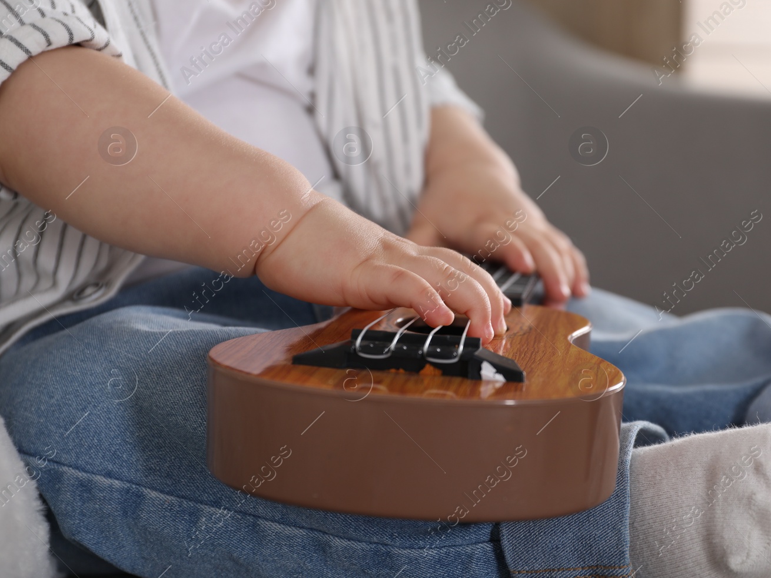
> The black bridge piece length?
Around 9.0 cm
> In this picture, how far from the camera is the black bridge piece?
Around 46.5 cm
